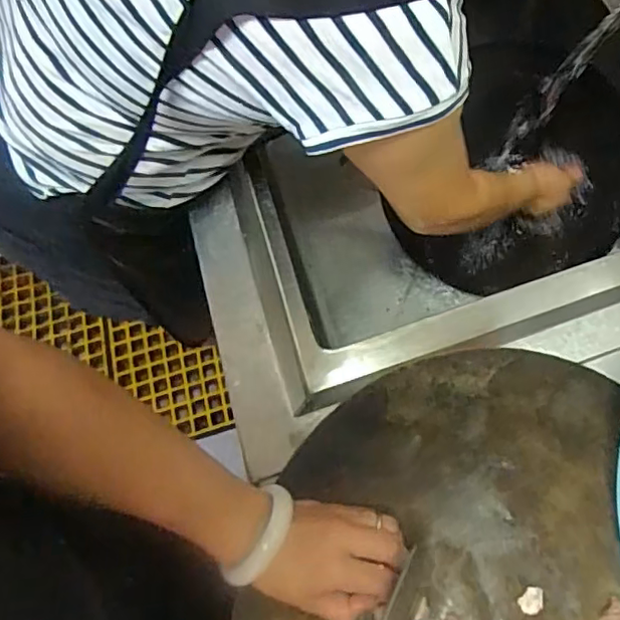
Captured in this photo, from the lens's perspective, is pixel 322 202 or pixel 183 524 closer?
pixel 183 524

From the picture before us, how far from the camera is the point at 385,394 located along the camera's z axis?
51.8cm

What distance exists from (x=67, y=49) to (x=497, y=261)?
66.0 cm

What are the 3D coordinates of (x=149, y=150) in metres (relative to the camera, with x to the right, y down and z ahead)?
(-0.133, -0.142, 0.529)

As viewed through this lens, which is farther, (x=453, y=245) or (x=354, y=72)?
(x=453, y=245)

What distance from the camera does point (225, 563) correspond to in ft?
1.47

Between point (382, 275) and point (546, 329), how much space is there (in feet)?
1.28

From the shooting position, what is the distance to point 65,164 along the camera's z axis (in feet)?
1.79

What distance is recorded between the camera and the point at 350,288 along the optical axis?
3.004 ft

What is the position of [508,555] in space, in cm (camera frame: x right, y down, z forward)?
(16.1, 19.1, 46.3)

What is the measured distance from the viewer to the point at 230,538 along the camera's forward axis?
452 mm

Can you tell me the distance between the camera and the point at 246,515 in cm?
45.8

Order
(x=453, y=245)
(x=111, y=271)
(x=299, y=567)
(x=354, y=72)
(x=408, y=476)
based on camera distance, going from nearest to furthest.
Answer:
(x=354, y=72) → (x=299, y=567) → (x=408, y=476) → (x=111, y=271) → (x=453, y=245)

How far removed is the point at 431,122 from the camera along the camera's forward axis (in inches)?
16.71

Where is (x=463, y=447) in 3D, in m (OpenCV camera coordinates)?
(0.134, 0.114, 0.493)

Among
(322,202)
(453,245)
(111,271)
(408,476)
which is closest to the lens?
(408,476)

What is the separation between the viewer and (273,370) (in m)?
0.59

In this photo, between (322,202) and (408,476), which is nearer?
(408,476)

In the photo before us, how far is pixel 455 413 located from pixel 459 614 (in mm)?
150

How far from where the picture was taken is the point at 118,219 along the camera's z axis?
633mm

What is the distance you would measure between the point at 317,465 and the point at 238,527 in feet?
0.28

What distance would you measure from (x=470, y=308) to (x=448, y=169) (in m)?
0.15

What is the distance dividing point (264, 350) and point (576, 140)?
66.0 centimetres
